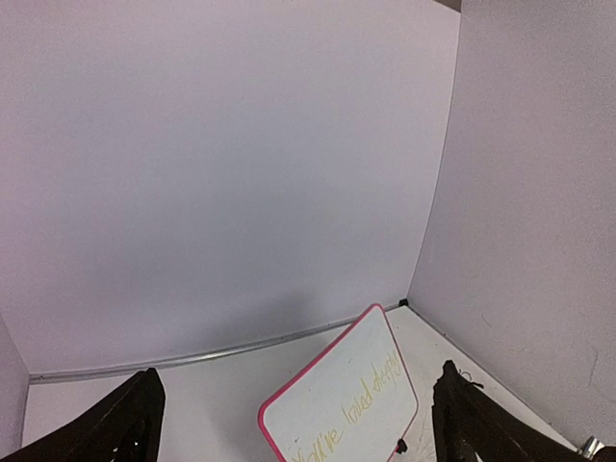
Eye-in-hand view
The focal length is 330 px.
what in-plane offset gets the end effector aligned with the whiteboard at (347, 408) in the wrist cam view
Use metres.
right 0.075 m / down 0.373 m
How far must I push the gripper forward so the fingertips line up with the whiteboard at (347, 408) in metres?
about 0.229 m
